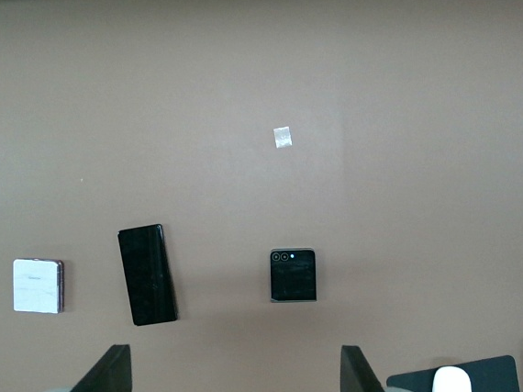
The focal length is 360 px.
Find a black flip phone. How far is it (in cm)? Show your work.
Position in the image: (149, 279)
Endpoints: (138, 227), (156, 322)
Size in the image = sqrt((156 - 138)**2 + (322 - 227)**2) = 97 px
Real size ~ 15.6 cm
Depth = focal length * real size / size in the image = 360 * 15.6 / 97 = 57.9 cm
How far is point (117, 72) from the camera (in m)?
0.552
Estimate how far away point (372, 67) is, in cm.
54.0
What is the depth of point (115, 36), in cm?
54.8
